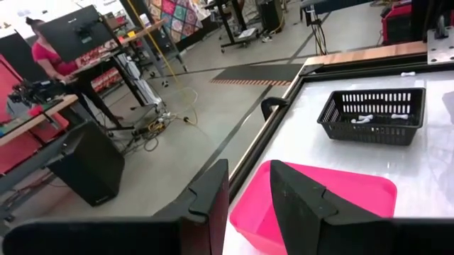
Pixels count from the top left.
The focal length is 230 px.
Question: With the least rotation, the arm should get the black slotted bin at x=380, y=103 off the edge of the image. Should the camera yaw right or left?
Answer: Left.

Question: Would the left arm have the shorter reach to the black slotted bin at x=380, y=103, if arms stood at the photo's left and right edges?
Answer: No.

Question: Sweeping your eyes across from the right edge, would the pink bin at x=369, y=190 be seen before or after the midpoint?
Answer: Before.

